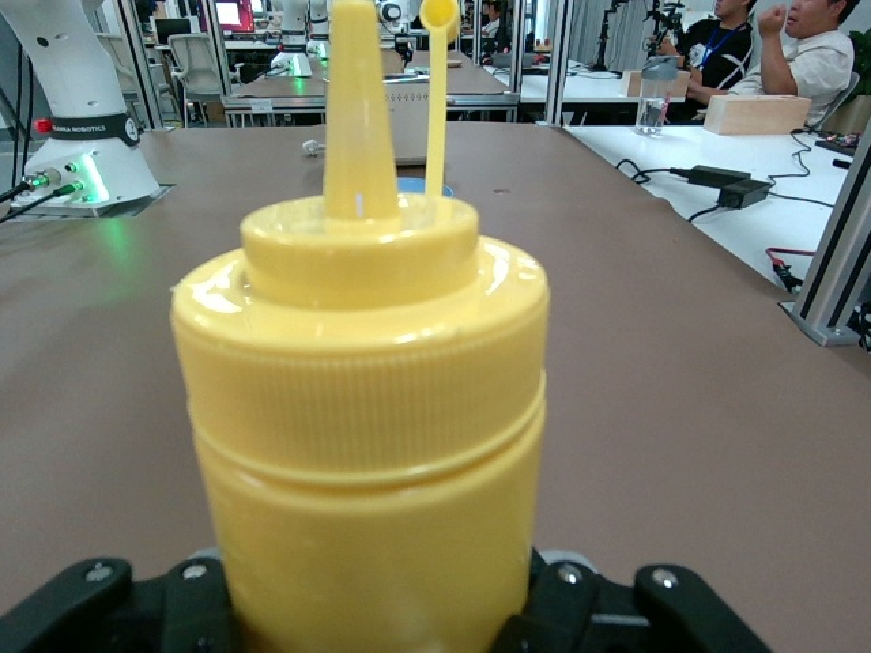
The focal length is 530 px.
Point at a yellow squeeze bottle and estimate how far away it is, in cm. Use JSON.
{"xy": [361, 347], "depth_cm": 6.4}
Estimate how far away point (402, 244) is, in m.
0.07
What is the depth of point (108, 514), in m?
0.36
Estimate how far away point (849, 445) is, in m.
0.42
